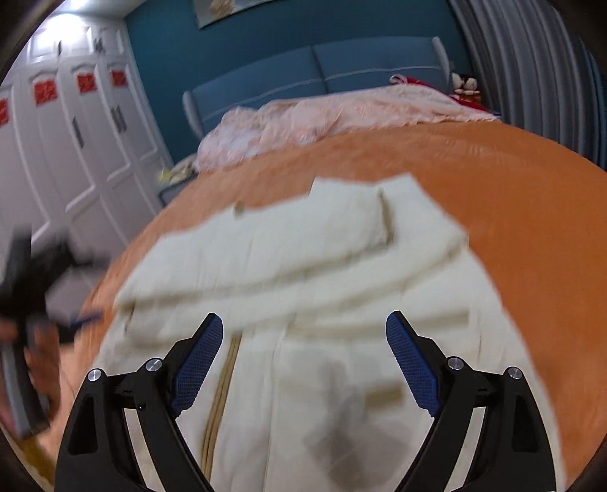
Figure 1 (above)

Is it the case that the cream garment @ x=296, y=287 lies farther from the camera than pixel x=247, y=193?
nope
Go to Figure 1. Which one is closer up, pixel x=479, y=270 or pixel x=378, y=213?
pixel x=479, y=270
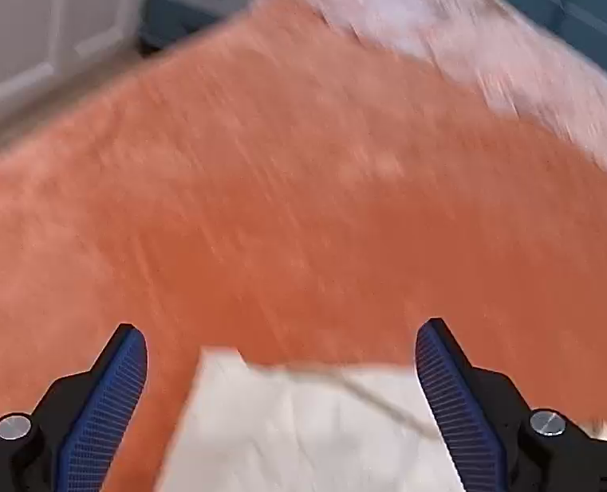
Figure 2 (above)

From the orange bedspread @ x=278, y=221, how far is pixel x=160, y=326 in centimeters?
19.5 cm
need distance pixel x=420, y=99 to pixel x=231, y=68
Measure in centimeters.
43.6 cm
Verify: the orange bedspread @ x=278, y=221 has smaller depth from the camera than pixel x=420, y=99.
yep
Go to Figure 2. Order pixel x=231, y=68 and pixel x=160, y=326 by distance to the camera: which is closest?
pixel x=160, y=326
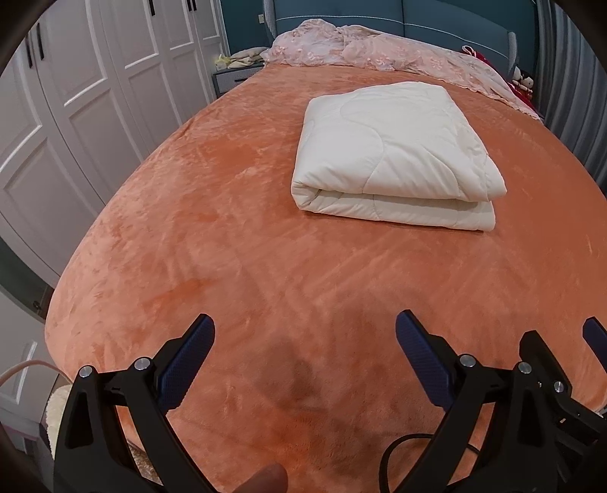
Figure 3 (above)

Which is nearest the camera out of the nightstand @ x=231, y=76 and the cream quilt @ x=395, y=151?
the cream quilt
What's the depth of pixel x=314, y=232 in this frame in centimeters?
26.5 cm
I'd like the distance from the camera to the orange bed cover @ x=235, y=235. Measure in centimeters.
27.2 cm
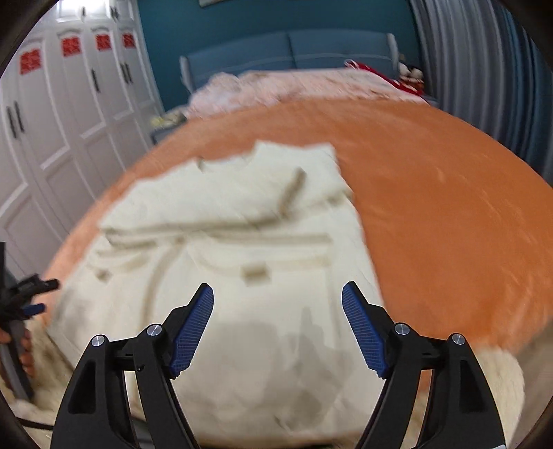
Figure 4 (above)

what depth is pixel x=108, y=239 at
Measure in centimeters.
33.4 cm
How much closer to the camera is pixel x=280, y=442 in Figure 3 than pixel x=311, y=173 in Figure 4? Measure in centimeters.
23.4 cm
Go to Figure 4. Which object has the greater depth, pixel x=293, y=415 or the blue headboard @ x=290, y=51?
the blue headboard @ x=290, y=51
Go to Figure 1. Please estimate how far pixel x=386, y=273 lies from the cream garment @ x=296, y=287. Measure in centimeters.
9.5 cm
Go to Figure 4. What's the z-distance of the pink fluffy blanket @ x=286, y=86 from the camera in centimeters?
117.1 cm
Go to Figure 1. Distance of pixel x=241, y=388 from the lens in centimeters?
16.9 cm
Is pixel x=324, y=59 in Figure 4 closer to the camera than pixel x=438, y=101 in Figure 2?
nope
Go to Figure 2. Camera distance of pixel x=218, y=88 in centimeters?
69.9 cm
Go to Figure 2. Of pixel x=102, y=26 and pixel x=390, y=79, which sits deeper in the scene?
pixel x=102, y=26
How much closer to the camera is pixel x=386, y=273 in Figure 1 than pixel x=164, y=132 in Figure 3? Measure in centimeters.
85.8 cm
